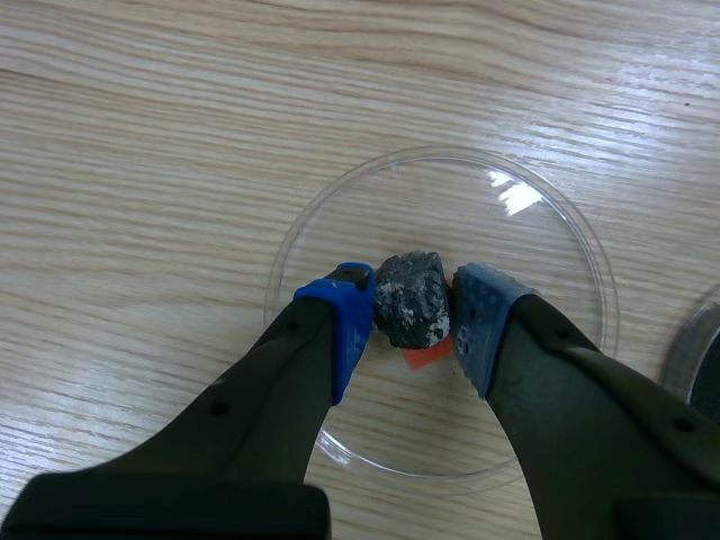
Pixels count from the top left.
Operator: Not the pixel distance, the real one: how far is the spot at pixel (363,59) from the petri dish at (338,224)? Use a full sentence.
Robot: Between the spot at pixel (363,59) and the petri dish at (338,224), the distance is 4.9 cm.
Operator: Give the depth of the petri dish at (338,224) relative to the camera. Use a full sentence.
Robot: In camera coordinates, the petri dish at (338,224) has a depth of 13.2 cm.
Operator: Is the spot at pixel (302,338) nearer the camera than the mineral at (411,299) is? Reply YES or NO.
Robot: YES
Operator: Camera-to-spot at pixel (363,59) range? Use a full sentence.
Robot: In camera coordinates, the spot at pixel (363,59) has a depth of 13.0 cm.
Operator: Estimate the distance from the camera to the spot at pixel (52,495). Use a full sentence.
Robot: Seen from the camera, the spot at pixel (52,495) lies at a depth of 5.1 cm.
Operator: How far would I have to move to get from the spot at pixel (357,259) to the mineral at (411,299) in a straight line? Use a full sentence.
Robot: The straight-line distance between the spot at pixel (357,259) and the mineral at (411,299) is 2.0 cm.
